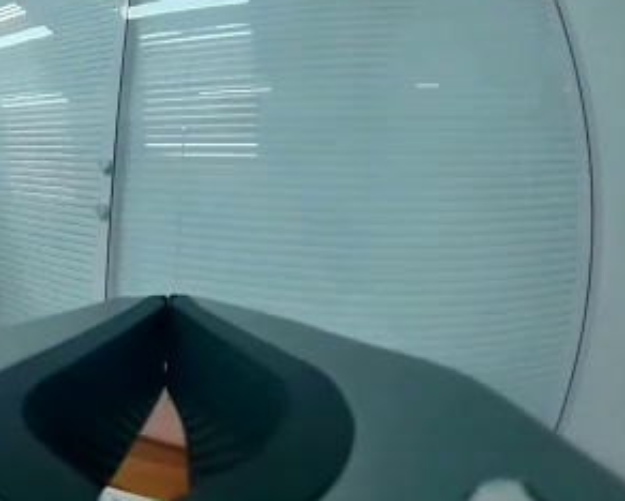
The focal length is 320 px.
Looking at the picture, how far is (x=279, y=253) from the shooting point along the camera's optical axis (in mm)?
648

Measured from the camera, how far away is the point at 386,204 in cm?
63.5

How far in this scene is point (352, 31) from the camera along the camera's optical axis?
570 mm

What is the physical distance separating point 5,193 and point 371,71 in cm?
96.7

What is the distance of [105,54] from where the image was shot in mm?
548

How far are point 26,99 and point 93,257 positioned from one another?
0.487 metres

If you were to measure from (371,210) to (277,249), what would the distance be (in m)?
0.188

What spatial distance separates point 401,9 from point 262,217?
49.9 cm

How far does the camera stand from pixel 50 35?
0.520 m

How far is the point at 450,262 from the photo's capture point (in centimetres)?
65.9

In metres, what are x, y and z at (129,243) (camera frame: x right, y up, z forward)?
(-0.387, -0.003, 0.641)

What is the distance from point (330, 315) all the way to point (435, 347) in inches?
8.51

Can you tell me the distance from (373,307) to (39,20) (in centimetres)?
110.4

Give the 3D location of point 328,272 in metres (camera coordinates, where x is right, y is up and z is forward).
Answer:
(0.030, -0.042, 0.657)

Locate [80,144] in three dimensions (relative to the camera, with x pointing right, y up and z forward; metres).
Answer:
(-0.529, 0.224, 0.591)

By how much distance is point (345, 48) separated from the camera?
57.6 centimetres

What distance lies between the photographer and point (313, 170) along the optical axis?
0.620 meters

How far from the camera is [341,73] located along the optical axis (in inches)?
23.09

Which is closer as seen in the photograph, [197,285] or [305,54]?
[305,54]

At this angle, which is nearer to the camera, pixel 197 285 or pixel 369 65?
pixel 369 65
